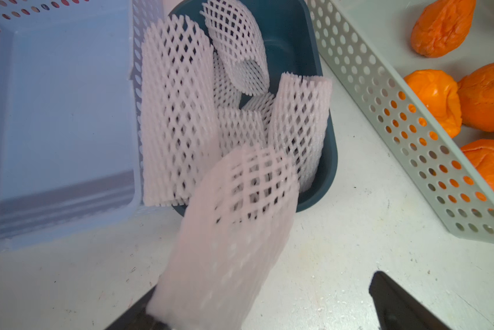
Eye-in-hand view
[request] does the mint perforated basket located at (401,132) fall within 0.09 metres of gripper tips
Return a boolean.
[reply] false
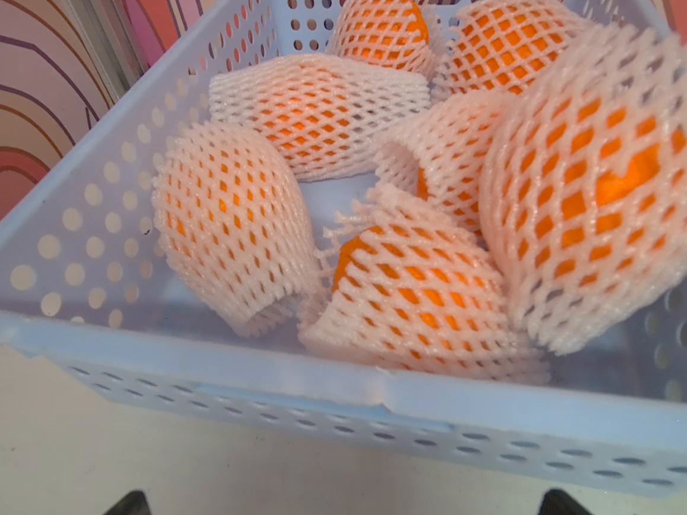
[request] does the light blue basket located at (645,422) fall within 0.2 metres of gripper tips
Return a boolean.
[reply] true
